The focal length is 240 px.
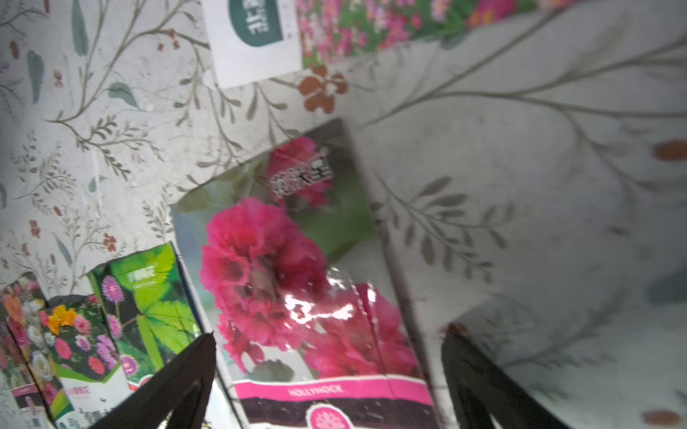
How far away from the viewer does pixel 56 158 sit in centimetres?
17.4

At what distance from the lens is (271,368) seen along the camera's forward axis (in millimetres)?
132

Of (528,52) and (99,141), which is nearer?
(528,52)

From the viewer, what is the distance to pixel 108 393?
20.7 cm

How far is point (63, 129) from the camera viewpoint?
165 mm

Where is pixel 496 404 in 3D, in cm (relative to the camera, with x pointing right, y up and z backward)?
(4.8, -5.3, -7.0)

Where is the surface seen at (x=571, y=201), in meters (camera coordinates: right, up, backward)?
(0.074, 0.003, -0.075)

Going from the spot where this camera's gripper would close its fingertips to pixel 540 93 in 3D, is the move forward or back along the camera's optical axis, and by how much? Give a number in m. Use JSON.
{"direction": "back", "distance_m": 0.023}

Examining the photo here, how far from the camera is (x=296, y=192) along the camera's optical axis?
10.6 cm

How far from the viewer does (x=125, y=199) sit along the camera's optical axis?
154 millimetres

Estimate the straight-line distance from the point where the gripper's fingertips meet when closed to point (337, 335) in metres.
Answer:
0.018

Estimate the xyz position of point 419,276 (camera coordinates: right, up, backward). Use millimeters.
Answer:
(34, -25, -96)

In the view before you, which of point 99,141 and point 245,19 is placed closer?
point 245,19

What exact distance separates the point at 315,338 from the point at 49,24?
0.238 metres

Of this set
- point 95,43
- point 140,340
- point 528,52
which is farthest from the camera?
point 140,340

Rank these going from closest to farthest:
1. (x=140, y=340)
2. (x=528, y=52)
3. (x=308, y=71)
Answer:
(x=528, y=52), (x=308, y=71), (x=140, y=340)

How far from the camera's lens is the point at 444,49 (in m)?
0.079

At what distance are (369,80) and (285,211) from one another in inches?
2.39

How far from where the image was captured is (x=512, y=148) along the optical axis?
0.077 meters

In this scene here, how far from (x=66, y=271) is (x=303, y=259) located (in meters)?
0.226

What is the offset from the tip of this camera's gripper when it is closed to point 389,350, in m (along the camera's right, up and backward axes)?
(0.024, -0.006, -0.009)

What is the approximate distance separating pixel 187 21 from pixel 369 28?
0.088 metres

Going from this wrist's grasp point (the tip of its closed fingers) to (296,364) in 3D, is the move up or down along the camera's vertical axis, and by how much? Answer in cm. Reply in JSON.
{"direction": "down", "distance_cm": 2.4}

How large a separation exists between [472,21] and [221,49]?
100mm

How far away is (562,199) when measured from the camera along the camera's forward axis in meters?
0.075

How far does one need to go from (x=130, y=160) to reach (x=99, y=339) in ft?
0.498

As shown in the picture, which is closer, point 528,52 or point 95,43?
point 528,52
